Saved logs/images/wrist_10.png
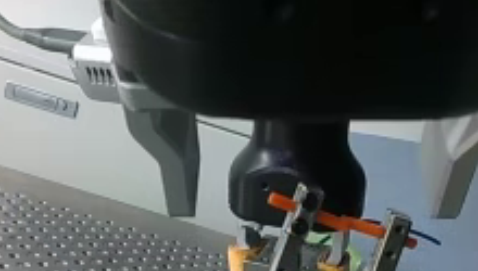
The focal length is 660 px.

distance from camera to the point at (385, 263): 17.1 centimeters.
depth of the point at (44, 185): 62.4 centimeters.
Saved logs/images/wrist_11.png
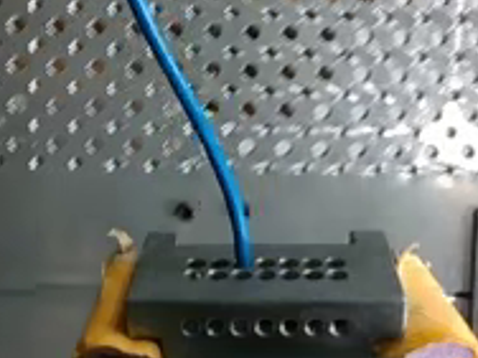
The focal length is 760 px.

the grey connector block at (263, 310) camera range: 10.9 centimeters.
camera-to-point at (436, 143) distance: 41.3 centimeters.
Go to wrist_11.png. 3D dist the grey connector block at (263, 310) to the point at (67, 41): 31.3 centimeters.
